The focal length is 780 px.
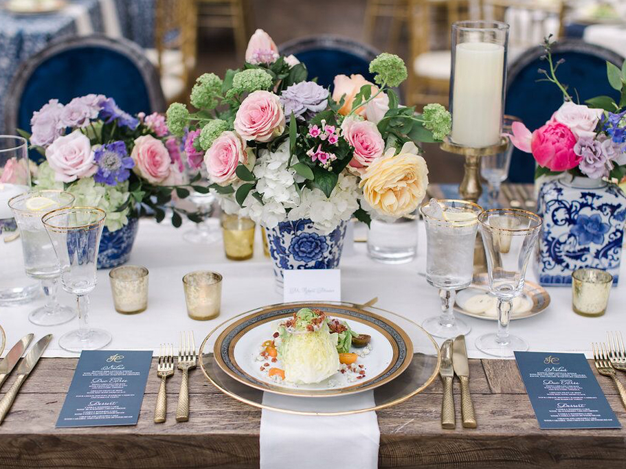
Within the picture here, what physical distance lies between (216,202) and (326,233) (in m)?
0.61

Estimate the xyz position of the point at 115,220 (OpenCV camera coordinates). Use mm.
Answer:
(-356, -26, 1419)

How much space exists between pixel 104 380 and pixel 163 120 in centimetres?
57

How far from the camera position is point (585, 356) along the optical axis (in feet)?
3.88

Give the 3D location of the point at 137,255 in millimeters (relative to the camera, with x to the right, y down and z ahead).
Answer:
(-353, 41, 1574)

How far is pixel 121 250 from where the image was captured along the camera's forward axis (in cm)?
150

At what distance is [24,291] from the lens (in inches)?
53.6

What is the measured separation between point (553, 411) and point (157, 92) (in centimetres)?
153

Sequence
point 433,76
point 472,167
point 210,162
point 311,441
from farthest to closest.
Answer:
1. point 433,76
2. point 472,167
3. point 210,162
4. point 311,441

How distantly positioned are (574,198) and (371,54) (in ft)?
3.22

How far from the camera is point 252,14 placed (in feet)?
24.9

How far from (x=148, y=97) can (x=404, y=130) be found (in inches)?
45.8

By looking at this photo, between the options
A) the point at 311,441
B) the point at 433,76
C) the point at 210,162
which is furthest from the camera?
the point at 433,76

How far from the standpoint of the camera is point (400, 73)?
4.23ft

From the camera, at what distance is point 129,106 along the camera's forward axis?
90.0 inches

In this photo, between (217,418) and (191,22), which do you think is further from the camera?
(191,22)

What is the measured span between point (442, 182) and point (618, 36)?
1066 mm

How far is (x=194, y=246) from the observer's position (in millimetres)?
1625

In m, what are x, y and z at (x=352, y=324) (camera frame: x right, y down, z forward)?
(0.06, 0.14, 1.22)

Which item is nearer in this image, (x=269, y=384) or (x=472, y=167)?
(x=269, y=384)

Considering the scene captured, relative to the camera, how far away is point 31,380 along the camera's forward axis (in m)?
1.12

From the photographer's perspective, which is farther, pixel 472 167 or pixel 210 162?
pixel 472 167

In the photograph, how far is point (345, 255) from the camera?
1.56 metres
